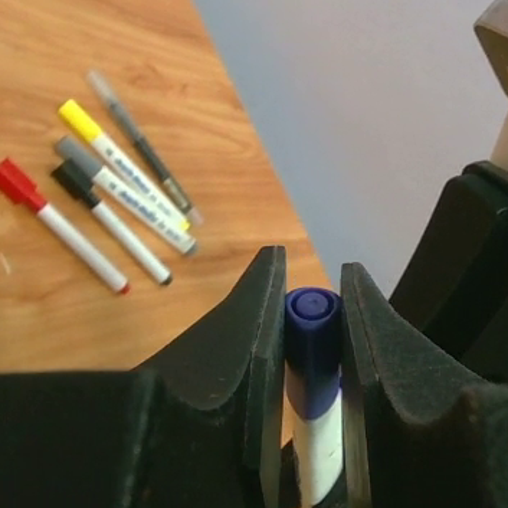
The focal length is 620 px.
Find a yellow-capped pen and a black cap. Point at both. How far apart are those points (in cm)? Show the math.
Yellow-capped pen: at (85, 127), depth ≈ 41.1 cm
Black cap: at (68, 174), depth ≈ 37.3 cm
Gap across the image ≈ 3.3 cm
Depth gap = 41.1 - 37.3 = 3.8 cm
Total distance = √(gap across the image² + depth gap²) = √(3.3² + 3.8²) = 5.0 cm
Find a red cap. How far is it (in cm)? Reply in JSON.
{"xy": [9, 177], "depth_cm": 33.7}
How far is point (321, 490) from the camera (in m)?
0.160
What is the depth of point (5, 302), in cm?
30.6
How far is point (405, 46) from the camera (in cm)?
68.7
